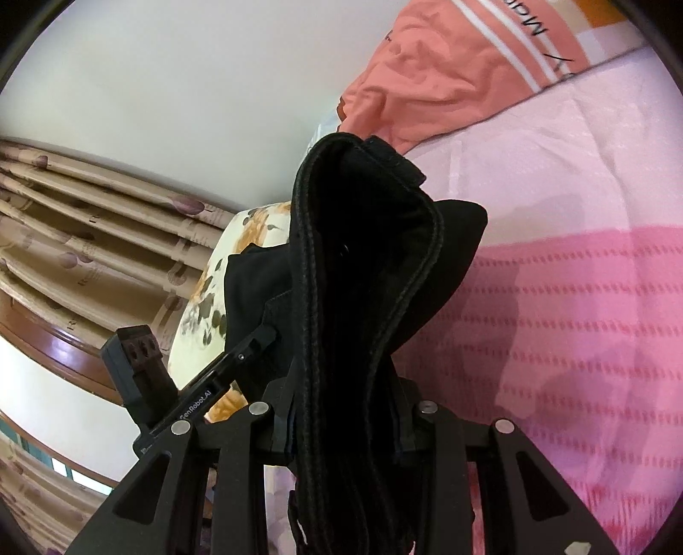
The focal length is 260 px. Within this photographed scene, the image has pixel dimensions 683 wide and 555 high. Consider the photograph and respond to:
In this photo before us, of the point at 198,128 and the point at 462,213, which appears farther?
the point at 198,128

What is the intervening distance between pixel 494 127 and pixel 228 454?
0.282 meters

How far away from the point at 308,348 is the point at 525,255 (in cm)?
14.3

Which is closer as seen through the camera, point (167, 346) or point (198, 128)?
point (198, 128)

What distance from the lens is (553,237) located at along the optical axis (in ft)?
0.381

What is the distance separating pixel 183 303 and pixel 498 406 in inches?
42.64

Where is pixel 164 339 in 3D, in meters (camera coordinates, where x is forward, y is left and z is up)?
(0.807, 0.655, -0.182)

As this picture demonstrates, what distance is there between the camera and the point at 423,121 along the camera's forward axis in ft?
0.763

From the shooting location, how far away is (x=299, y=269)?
0.246 ft

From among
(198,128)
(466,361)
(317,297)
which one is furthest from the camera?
(198,128)

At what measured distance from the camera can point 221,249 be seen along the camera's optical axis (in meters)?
0.720

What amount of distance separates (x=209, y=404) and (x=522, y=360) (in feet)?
0.668

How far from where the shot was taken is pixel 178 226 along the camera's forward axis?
0.831 m

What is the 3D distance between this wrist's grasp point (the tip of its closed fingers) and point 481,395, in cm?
8.7

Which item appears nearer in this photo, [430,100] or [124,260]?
[430,100]

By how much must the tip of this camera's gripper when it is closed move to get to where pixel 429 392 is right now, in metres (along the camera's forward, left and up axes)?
(0.039, -0.062, -0.036)

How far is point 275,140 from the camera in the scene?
542 millimetres

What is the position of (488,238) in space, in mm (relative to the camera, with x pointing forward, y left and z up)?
(162, -105, 36)

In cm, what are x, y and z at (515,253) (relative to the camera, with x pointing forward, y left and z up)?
(14.0, -11.2, 2.3)

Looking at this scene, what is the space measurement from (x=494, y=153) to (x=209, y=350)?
666 mm

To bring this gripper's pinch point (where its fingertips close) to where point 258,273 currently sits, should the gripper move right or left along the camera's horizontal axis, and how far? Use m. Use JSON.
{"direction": "left", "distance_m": 0.075}

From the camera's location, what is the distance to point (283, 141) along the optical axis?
538 mm

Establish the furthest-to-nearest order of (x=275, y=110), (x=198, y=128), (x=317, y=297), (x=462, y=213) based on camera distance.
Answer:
(x=198, y=128), (x=275, y=110), (x=462, y=213), (x=317, y=297)

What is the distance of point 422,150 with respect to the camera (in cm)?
26.7

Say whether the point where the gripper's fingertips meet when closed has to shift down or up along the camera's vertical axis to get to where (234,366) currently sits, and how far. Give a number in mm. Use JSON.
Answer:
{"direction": "down", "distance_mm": 23}

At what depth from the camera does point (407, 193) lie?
0.283 feet

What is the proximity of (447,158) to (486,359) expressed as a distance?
197 millimetres
